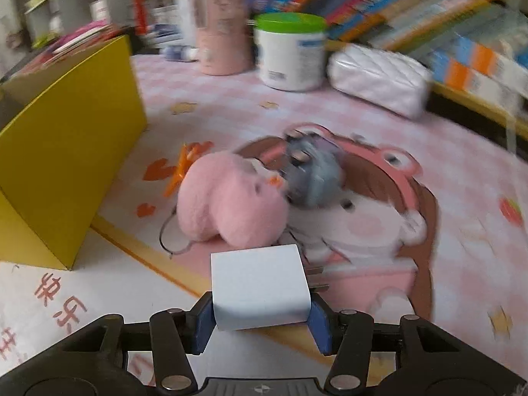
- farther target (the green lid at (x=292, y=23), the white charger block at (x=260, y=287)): green lid
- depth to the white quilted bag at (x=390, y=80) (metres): 0.28
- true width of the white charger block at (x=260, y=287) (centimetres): 4
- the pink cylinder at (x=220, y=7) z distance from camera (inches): 12
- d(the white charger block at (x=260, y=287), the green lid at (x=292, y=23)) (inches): 12
